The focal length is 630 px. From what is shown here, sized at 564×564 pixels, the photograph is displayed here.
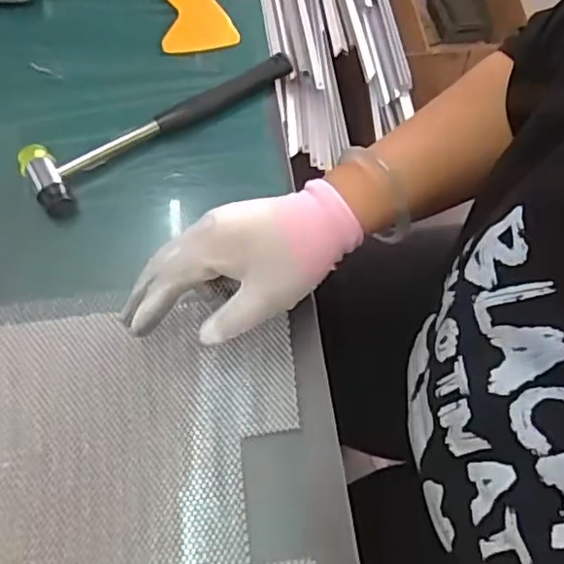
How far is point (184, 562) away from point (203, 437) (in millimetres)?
72

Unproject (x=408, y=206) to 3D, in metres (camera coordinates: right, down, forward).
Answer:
(0.088, -0.055, 0.432)

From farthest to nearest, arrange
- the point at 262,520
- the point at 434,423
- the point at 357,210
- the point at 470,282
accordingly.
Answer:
the point at 262,520 > the point at 357,210 > the point at 434,423 > the point at 470,282

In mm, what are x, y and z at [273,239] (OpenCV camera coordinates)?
(-5, -31, 417)

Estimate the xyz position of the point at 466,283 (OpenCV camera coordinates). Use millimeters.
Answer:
(95, -1, 323)

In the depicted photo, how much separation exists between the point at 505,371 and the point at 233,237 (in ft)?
0.614

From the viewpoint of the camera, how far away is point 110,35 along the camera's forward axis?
0.773 m

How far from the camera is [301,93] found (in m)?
0.766

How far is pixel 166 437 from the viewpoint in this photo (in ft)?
1.501

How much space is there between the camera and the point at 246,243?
413 mm

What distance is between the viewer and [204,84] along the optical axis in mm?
896

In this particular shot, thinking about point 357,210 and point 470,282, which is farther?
point 357,210

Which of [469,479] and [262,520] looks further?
[262,520]

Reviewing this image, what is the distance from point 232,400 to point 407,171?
0.655 feet

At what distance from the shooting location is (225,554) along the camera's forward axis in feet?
1.426

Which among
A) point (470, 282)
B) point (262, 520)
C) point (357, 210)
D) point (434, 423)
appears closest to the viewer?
point (470, 282)

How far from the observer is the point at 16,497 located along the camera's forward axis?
445 millimetres

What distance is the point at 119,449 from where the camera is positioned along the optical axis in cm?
45.7

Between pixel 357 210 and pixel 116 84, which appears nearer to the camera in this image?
pixel 357 210

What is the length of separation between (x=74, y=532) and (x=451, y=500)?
23.8 cm

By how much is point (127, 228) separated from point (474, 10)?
801 mm

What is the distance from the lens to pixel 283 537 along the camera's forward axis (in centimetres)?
53.6

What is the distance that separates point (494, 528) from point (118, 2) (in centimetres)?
67.7
